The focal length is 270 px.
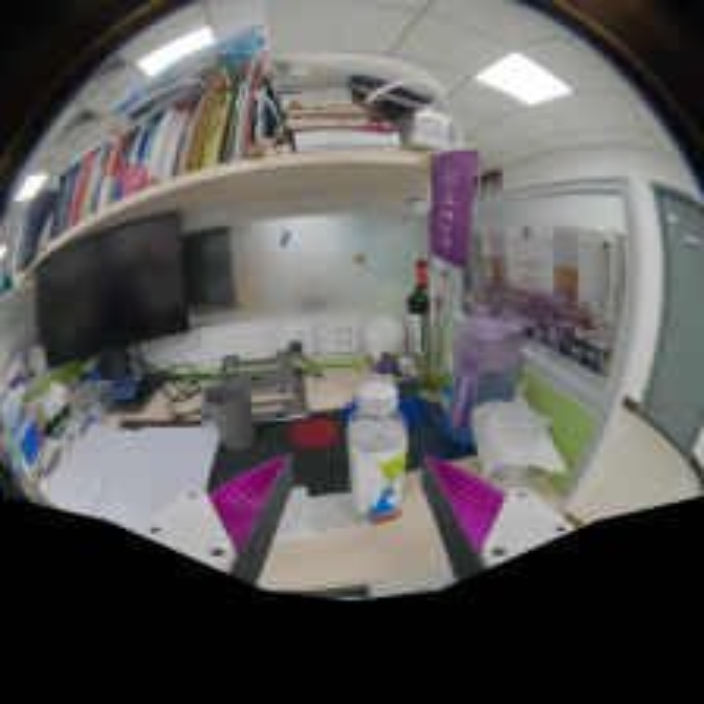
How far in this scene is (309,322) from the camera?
0.70m

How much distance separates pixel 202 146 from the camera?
369 mm

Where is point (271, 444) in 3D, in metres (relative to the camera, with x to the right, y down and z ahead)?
(-0.144, 0.165, 0.448)

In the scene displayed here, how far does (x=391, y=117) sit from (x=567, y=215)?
39.3 centimetres

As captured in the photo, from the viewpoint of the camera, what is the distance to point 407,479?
369 millimetres

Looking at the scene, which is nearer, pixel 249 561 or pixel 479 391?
pixel 249 561

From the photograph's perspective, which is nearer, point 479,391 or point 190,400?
point 479,391

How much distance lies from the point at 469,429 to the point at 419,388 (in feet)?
0.68

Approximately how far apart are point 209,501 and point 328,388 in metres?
0.56

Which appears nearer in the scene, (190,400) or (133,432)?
(133,432)

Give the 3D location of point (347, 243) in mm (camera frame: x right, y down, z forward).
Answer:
(-17, -277, 676)

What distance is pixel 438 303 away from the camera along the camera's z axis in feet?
1.77

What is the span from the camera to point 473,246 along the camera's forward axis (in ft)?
1.53

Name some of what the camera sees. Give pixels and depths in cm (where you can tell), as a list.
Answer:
- dark monitor [114, 287]
- clear pitcher [485, 356]
- grey cup [227, 410]: 38.5 cm
- small clear plastic bottle [378, 447]
- purple banner [457, 209]: 36.5 cm
- red round lid [312, 432]: 47.9 cm

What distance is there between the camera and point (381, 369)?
676 mm

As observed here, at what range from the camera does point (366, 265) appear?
705 millimetres

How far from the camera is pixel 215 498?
9.0cm

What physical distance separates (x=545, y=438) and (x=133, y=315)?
34.34 inches
